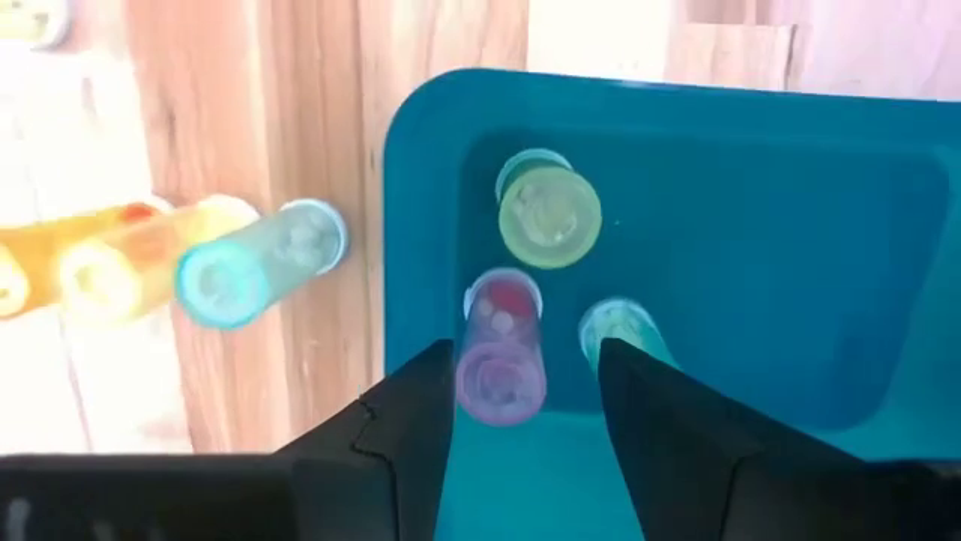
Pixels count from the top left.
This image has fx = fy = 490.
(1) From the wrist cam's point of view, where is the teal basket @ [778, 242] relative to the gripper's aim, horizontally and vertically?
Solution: right by 9.1 centimetres; up by 0.7 centimetres
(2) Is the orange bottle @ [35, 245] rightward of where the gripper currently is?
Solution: no
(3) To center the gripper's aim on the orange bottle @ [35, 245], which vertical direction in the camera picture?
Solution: up
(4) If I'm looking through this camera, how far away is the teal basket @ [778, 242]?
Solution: 16.6 centimetres
